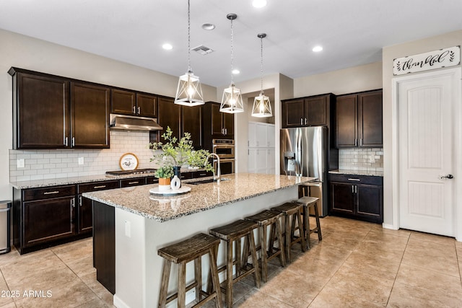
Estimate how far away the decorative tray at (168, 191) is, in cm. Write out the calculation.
Opposite edges: (149, 191), (191, 190)
Actual size ≈ 39.0 cm
Size in the image = sqrt((191 - 149)^2 + (191 - 190)^2) = 42 px
Focal length ≈ 250 px
Distance = focal length * actual size / size in the image = 250 * 39.0 / 42 = 232.1 cm
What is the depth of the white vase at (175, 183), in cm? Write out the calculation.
Opposite edges: (175, 175), (175, 190)
Actual size ≈ 14.4 cm
Size in the image = 190 - 175 = 15 px
Distance = focal length * actual size / size in the image = 250 * 14.4 / 15 = 240.0 cm
